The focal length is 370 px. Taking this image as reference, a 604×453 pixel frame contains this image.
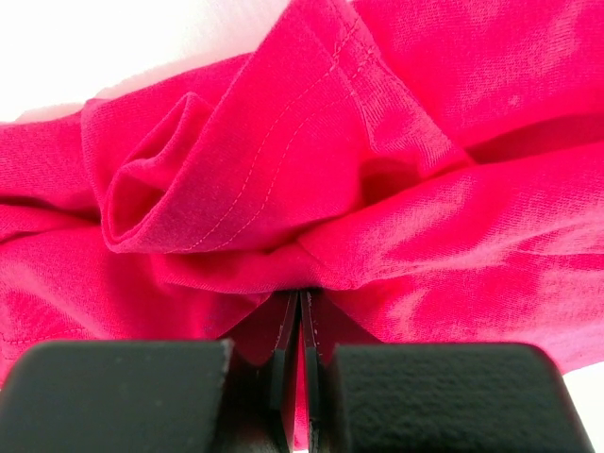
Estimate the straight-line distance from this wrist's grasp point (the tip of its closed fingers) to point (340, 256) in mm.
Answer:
48

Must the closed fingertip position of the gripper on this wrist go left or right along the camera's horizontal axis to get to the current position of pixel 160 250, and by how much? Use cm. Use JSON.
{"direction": "left", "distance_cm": 4.1}

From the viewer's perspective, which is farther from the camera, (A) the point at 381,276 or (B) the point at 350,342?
(A) the point at 381,276

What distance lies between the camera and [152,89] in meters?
0.108

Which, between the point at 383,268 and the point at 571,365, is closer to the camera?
the point at 383,268

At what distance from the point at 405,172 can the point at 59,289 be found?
0.388 ft

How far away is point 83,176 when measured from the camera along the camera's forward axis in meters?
0.118

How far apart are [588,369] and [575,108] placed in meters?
0.124

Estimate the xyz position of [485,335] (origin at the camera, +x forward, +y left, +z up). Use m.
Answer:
(0.126, -0.062, -0.035)

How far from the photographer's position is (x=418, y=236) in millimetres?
101

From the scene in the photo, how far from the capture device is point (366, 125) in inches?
3.69

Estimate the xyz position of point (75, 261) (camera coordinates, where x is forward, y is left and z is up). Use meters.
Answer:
(0.123, 0.076, -0.010)

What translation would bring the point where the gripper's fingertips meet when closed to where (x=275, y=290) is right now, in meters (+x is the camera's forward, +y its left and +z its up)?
(-0.034, 0.007, -0.001)

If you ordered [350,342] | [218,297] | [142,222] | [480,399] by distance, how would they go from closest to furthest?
[480,399] → [350,342] → [142,222] → [218,297]

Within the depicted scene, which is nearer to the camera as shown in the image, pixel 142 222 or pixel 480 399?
pixel 480 399

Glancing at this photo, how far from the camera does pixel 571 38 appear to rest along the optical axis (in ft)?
0.281

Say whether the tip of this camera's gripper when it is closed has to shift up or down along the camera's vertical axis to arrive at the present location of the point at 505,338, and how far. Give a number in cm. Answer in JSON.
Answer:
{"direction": "down", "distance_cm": 1.9}

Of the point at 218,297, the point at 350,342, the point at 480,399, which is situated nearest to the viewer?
the point at 480,399

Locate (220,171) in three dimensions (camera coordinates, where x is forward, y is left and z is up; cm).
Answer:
(9.6, 2.2, 1.6)

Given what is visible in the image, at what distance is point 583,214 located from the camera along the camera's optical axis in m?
0.091

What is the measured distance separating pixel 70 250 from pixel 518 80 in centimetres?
14.2

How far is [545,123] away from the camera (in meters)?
0.096

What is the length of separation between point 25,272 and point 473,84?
0.150 metres

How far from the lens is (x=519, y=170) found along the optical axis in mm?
92

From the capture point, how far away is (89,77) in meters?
0.120

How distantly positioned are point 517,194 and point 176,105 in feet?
0.303
